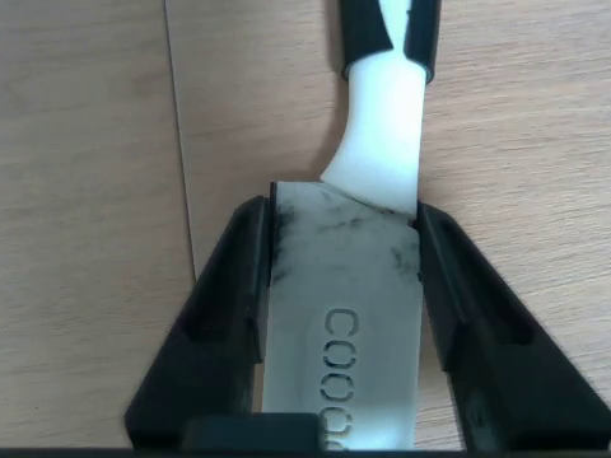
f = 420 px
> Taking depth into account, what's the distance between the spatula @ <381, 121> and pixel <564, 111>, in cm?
7.2 cm
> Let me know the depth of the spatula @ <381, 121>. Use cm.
12.9 cm
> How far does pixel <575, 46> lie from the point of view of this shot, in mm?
147 mm
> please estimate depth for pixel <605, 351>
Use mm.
145 mm
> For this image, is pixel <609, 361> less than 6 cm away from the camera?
no
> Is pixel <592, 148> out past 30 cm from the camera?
no
